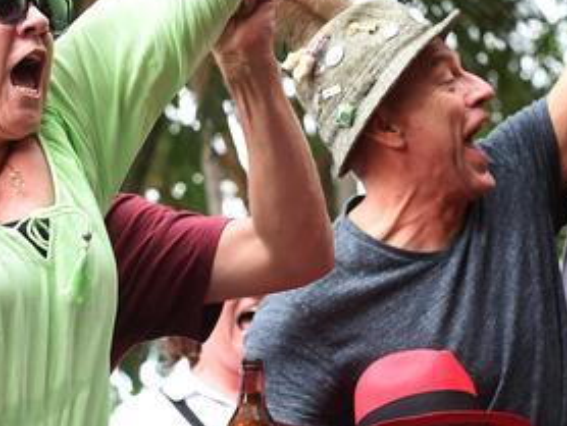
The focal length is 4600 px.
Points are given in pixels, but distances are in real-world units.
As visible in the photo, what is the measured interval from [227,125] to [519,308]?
980 cm

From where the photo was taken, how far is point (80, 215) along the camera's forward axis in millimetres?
6487

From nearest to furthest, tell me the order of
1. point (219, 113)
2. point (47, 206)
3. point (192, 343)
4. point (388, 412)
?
point (47, 206), point (388, 412), point (192, 343), point (219, 113)

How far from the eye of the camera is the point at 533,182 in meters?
8.45

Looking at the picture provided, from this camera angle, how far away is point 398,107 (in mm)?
8725

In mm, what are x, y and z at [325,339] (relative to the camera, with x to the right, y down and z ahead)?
(76, 231, 8426)

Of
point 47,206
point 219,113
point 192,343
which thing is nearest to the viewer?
point 47,206

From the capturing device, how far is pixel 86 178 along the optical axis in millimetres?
6854

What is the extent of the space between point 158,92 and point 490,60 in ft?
45.3

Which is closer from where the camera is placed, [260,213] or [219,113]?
[260,213]

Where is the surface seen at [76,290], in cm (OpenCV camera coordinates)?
(-28, 11, 626)

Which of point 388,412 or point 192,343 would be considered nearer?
point 388,412

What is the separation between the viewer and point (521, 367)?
322 inches

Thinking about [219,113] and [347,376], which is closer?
[347,376]

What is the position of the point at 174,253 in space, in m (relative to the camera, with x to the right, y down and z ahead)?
(-0.17, 0.06, 7.26)

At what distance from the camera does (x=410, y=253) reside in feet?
27.5

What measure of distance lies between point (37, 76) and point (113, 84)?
12.0 inches

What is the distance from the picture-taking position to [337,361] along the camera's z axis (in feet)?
27.8

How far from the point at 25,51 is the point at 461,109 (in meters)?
2.14

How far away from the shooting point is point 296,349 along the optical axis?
333 inches

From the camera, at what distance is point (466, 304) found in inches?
325

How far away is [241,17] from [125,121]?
269mm

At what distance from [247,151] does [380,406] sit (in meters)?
1.14
